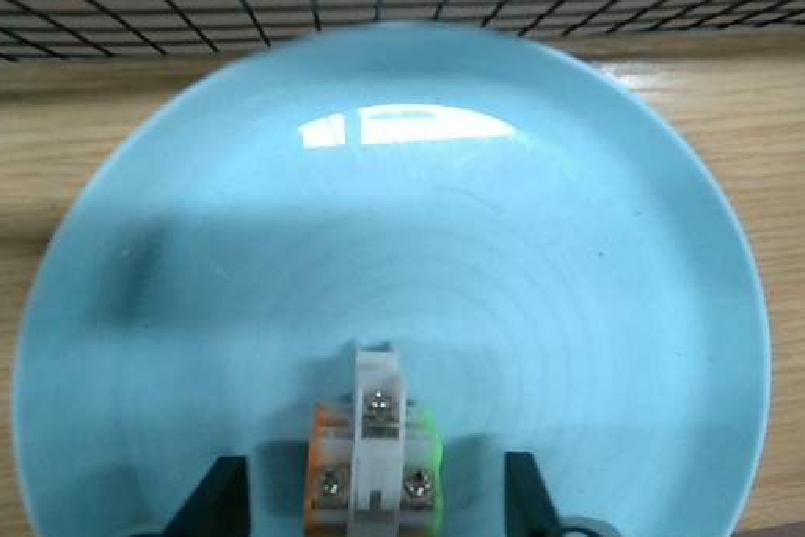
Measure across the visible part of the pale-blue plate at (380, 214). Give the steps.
Real span ~ 18.5 cm
Opposite edges: (22, 322), (768, 322)
Span in pixels = 768 - 22 = 746 px
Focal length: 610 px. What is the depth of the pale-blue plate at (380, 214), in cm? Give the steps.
Distance = focal length * real span / span in pixels = 610 * 18.5 / 746 = 15.1 cm
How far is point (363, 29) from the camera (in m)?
0.135
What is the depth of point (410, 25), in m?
0.135
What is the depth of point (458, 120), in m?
0.153
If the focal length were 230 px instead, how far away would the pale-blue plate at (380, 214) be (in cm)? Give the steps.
Distance = focal length * real span / span in pixels = 230 * 18.5 / 746 = 5.7 cm
